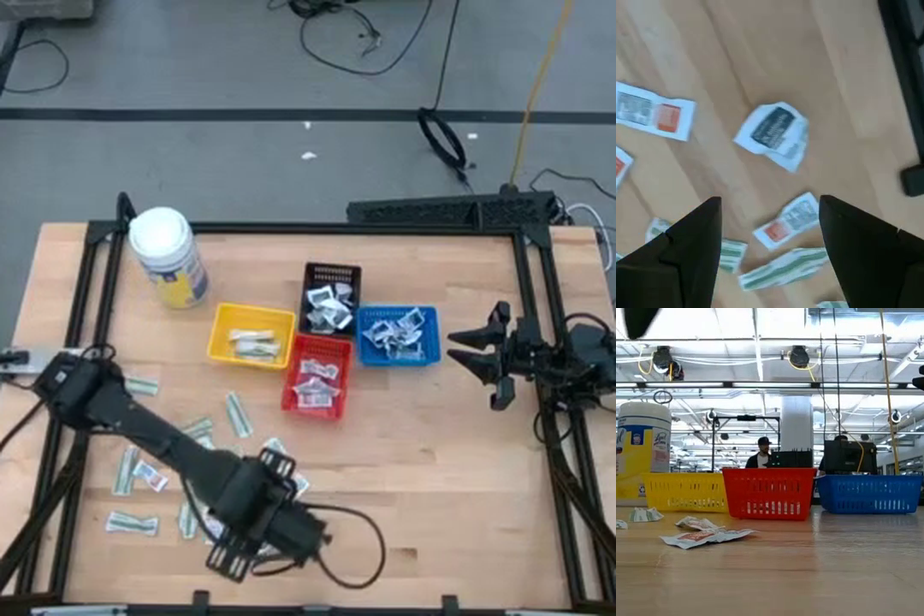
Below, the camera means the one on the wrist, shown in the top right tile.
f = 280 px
Input: Estimate how far the black frame rail located at (912,94) sits to the left or right of the gripper tips. Use mm. Reply in plain English.
Output: The side offset from the fingertips to the black frame rail located at (912,94) works out to 120 millimetres right.
Input: How much more must the gripper move forward for its fingers to be level with the black frame rail located at (912,94) (mm)? Reply in plain English.
Output: The approach-axis offset between the TCP and the black frame rail located at (912,94) is 120 millimetres.
